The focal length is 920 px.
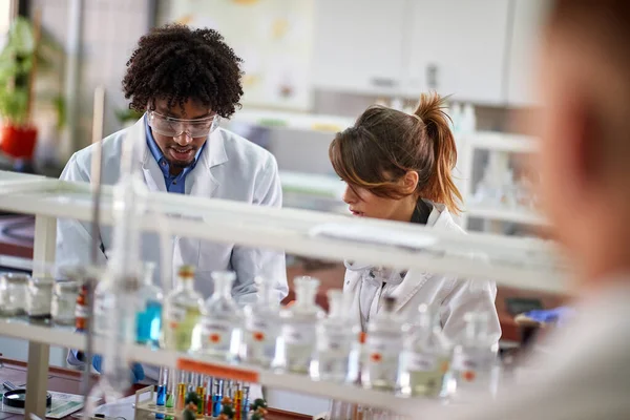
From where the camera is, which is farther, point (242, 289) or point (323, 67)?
point (323, 67)

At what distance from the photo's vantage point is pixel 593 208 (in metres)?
0.79

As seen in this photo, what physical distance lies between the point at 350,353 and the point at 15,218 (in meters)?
4.13

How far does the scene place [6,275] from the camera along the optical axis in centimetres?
203

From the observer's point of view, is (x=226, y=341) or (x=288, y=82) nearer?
(x=226, y=341)

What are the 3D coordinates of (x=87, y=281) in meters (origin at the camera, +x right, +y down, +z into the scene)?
(-0.47, 0.15, 1.89)

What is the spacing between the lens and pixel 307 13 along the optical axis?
20.2 ft

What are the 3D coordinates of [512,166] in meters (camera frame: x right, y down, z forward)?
(1.17, -0.26, 5.44)

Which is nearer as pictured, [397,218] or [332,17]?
[397,218]

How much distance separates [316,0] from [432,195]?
134 inches

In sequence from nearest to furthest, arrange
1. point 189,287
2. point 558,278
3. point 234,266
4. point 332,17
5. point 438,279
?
1. point 558,278
2. point 189,287
3. point 438,279
4. point 234,266
5. point 332,17

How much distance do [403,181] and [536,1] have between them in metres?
1.48

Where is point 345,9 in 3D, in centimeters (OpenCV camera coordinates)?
(19, -124, 570)

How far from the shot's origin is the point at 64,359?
11.8ft

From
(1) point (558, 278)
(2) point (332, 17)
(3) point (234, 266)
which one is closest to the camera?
(1) point (558, 278)

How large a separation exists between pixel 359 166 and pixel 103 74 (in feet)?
15.2

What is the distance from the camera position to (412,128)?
252cm

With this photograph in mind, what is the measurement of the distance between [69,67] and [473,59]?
10.0 ft

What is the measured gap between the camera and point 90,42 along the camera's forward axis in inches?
264

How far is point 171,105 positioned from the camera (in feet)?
8.70

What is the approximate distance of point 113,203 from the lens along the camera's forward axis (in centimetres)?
191

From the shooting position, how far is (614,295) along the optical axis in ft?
2.53

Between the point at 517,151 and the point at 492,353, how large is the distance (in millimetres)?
3184
